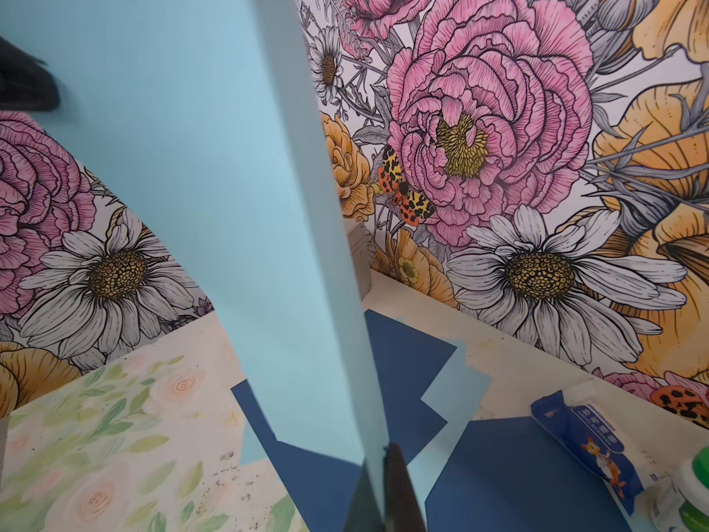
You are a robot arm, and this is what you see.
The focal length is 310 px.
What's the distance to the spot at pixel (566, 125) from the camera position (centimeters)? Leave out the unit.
37.4
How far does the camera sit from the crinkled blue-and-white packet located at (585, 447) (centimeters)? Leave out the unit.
33.4
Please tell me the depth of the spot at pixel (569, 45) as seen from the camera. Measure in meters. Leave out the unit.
0.346
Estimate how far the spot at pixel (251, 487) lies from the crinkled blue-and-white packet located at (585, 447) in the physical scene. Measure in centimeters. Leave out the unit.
41.1
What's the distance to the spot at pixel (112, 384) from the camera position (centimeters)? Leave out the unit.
59.8
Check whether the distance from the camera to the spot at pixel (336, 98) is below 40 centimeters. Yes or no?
no
